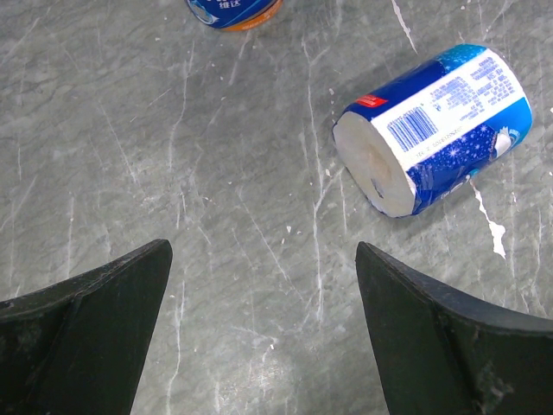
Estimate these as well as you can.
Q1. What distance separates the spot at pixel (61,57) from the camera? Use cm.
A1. Its depth is about 32.7 centimeters.

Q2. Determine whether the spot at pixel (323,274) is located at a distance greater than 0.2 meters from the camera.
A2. yes

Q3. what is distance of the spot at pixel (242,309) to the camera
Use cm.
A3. 31.9 centimeters, roughly.

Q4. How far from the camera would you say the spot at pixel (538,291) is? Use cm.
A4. The spot at pixel (538,291) sits about 33.9 centimeters away.

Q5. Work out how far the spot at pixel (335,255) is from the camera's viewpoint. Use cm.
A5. It's about 32.9 centimeters away.

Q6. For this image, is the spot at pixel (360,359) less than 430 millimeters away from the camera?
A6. yes

